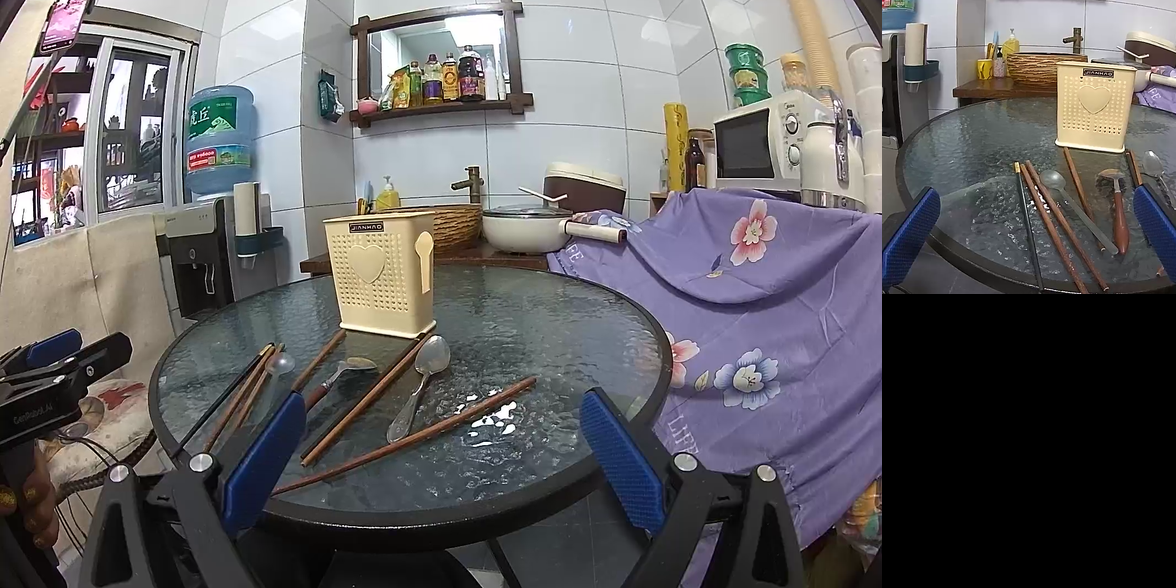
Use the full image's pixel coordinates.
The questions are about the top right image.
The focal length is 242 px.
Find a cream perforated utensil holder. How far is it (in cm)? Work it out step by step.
Position in the image: (1095, 108)
Opposite edges: (1057, 102), (1129, 110)
Size in pixels = sqrt((1129 - 1057)^2 + (110 - 102)^2) = 72 px
True size: about 13.0 cm
Depth = focal length * true size / size in pixels = 242 * 13.0 / 72 = 43.7 cm
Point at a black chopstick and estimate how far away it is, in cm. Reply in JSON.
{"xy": [1028, 226], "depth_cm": 24.3}
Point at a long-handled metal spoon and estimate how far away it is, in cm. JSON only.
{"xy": [1076, 206], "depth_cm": 28.1}
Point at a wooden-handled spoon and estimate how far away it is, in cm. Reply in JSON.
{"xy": [1118, 206], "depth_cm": 25.8}
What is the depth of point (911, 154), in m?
0.403
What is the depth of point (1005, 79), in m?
1.265
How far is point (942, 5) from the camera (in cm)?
97.3
